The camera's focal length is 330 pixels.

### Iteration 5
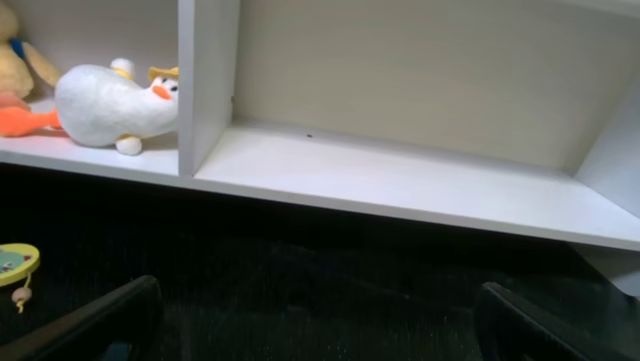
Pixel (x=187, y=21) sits 250 mm from the camera.
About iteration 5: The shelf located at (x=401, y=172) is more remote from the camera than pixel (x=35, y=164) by 121 mm.

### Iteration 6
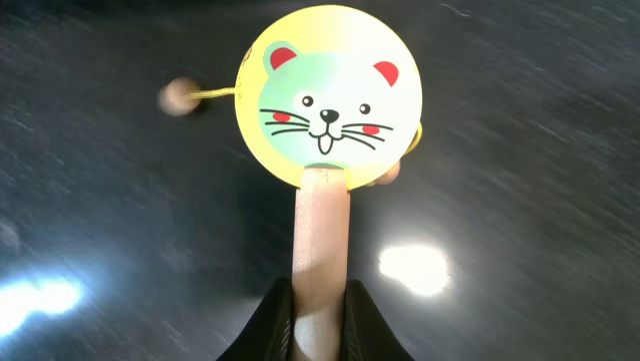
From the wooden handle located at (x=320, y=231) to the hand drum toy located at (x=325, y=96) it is 35 mm.
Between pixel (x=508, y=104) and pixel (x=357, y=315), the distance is 104 mm.
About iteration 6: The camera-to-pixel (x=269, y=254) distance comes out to 130 mm.
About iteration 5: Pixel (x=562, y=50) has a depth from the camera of 453 mm.

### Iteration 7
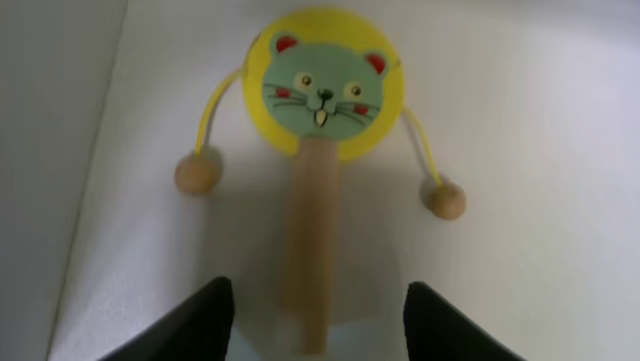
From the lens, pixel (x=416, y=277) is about 123 mm away.
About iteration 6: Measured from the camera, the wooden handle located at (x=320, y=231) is 86 mm away.
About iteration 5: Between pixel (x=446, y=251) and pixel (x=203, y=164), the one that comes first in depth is pixel (x=203, y=164).
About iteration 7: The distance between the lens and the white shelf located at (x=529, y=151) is 135 mm.
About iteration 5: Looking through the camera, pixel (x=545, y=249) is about 465 mm away.
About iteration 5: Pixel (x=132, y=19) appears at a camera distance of 408 mm.
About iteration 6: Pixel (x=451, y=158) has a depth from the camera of 129 mm.
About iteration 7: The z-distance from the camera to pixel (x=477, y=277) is 127 mm.
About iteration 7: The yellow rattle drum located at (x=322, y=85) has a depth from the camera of 113 mm.
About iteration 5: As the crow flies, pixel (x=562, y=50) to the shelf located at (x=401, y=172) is 294 mm.
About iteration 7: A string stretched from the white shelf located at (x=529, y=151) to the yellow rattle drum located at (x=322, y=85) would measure 91 mm.
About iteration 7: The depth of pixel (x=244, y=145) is 117 mm.
